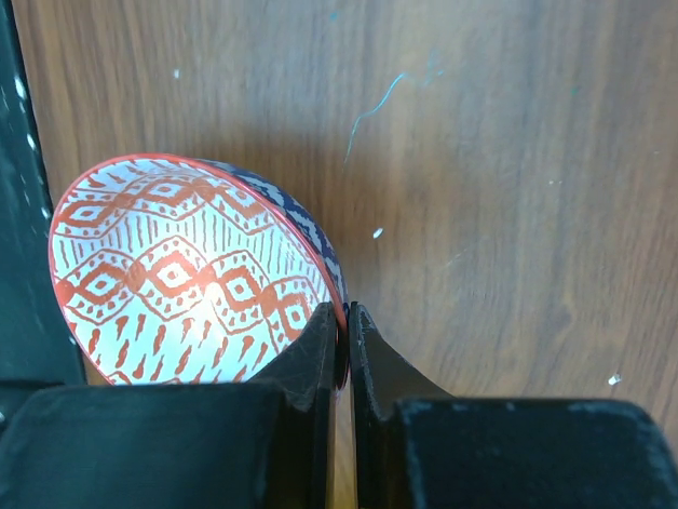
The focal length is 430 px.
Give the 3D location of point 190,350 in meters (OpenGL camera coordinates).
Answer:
(-0.067, -0.043, -0.192)

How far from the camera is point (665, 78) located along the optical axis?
162 mm

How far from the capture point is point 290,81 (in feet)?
0.59

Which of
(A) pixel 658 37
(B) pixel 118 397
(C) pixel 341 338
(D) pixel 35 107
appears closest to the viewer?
(B) pixel 118 397

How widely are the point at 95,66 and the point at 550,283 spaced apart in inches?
8.87

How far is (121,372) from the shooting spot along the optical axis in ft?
0.58

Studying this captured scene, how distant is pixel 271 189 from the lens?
13.6 cm

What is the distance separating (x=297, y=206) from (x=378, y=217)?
0.205 ft

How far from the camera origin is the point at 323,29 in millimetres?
171

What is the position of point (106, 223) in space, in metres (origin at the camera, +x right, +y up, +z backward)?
(-0.088, 0.012, -0.162)

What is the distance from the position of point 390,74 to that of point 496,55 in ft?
0.14

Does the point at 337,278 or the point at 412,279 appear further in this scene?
the point at 412,279

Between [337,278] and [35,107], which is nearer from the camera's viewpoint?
[337,278]

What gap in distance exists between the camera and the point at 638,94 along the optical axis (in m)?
0.16

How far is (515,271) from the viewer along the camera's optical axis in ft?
0.64

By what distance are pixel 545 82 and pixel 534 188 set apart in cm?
4.2

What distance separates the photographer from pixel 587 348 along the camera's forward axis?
7.99 inches

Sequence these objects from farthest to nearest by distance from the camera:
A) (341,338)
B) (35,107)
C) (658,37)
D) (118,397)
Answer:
(35,107)
(658,37)
(341,338)
(118,397)

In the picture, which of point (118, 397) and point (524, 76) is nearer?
point (118, 397)

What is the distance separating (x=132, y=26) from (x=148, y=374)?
147 millimetres

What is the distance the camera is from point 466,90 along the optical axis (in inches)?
6.76

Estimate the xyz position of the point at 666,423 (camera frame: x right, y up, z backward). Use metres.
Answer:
(0.169, -0.087, -0.211)

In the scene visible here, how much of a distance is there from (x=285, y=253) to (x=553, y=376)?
148 millimetres
